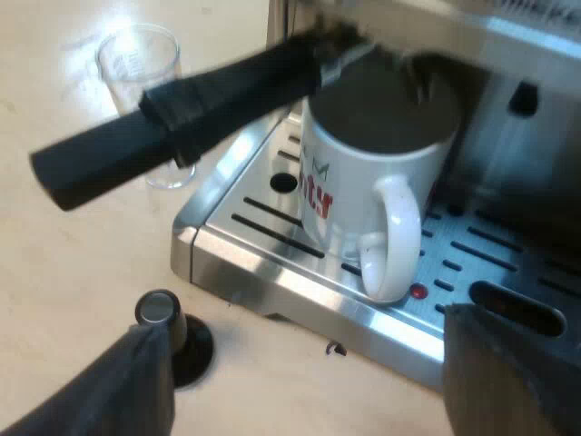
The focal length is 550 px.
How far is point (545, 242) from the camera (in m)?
0.35
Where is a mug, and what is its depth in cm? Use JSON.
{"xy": [376, 145], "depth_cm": 26.9}
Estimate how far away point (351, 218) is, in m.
0.30
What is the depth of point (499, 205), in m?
0.37
